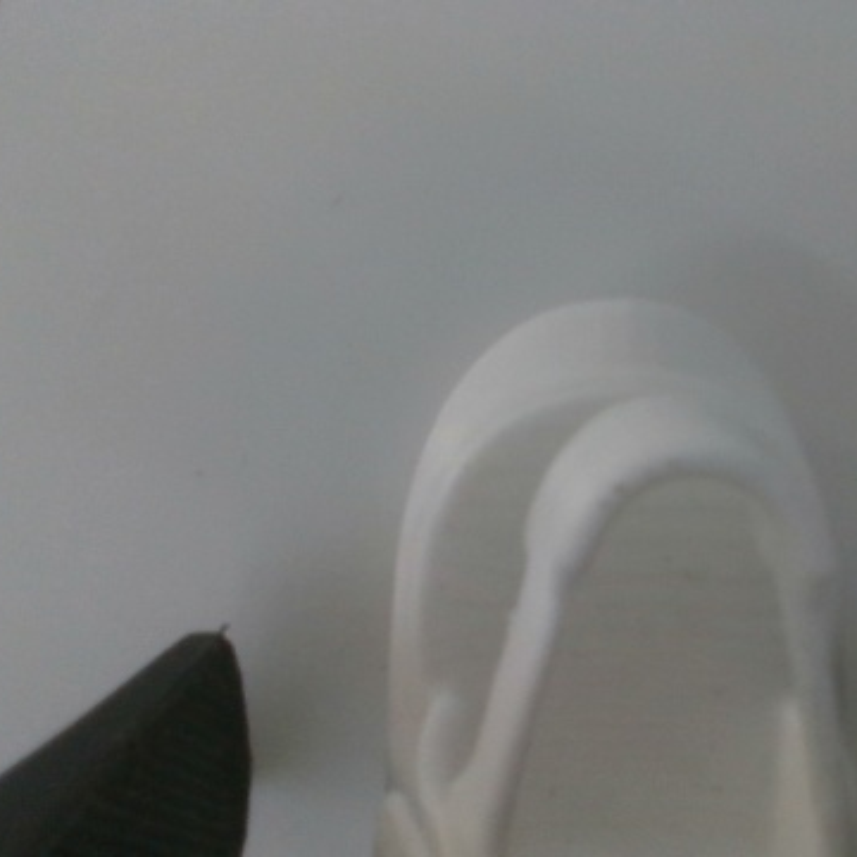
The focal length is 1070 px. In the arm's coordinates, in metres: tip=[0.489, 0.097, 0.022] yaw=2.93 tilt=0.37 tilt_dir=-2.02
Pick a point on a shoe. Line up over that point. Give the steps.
Shoe: at (608, 598)
Going straight down, the gripper lands at: (565, 658)
Gap right in the picture ≈ 0.006 m
Gap up in the picture ≈ 0.006 m
Picture right, in the arm's axes = (cos(yaw), sin(yaw)) = (cos(2.93), sin(2.93)) = (-0.978, 0.210)
Picture up, in the arm's axes = (-sin(yaw), cos(yaw)) = (-0.210, -0.978)
Move = gap right × picture right + gap up × picture up = 0.006 × (-0.978, 0.210) + 0.006 × (-0.210, -0.978) = (-0.007, -0.005) m
New position = tip + move = (0.489, 0.097) + (-0.007, -0.005) = (0.482, 0.092) m
Length of the move = √((-0.007)² + (-0.005)²) = 0.009 m
Lined up before moving (within 0.02 m)? 0.009 < 0.02, so yes
